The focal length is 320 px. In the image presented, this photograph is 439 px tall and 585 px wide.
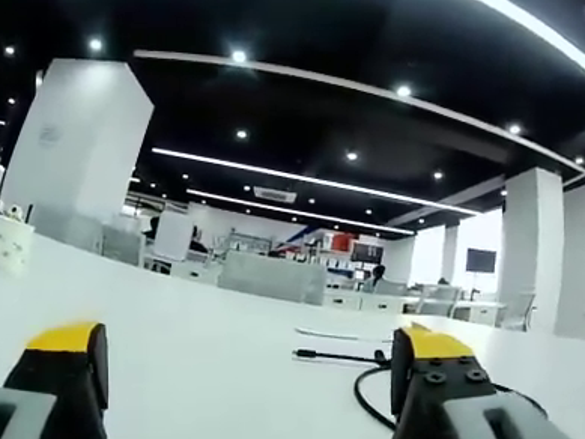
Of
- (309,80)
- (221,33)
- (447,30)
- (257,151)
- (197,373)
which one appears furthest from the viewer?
(257,151)

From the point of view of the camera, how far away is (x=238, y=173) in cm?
518.9

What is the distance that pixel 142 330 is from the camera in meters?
0.353

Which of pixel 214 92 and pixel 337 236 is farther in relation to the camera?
pixel 337 236

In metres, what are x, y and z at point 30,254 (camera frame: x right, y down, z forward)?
(-0.603, 0.108, 0.556)

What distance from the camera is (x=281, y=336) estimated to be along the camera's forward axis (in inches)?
20.89

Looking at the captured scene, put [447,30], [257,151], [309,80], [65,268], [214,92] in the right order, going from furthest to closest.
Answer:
1. [257,151]
2. [214,92]
3. [309,80]
4. [447,30]
5. [65,268]

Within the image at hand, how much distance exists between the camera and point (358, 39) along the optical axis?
7.890ft

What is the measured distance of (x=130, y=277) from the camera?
0.797 metres

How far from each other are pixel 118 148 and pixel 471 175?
498.3 cm

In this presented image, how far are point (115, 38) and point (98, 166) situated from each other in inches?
54.40

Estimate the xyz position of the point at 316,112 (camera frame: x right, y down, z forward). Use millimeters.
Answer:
(306, -1255, 3596)

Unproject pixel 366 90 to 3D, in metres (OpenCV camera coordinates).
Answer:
(0.735, -1.193, 2.798)

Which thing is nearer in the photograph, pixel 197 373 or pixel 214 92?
pixel 197 373

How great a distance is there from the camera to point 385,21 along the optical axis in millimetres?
2143

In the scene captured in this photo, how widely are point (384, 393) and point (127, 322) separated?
0.323 m

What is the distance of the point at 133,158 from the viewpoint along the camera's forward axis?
3.246 meters

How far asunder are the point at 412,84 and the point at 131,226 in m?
2.984

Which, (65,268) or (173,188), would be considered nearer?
(65,268)

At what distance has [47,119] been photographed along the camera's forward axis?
2.298m

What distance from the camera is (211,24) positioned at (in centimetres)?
236.9

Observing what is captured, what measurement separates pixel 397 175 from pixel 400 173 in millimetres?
69

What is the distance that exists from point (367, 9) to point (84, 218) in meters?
3.044
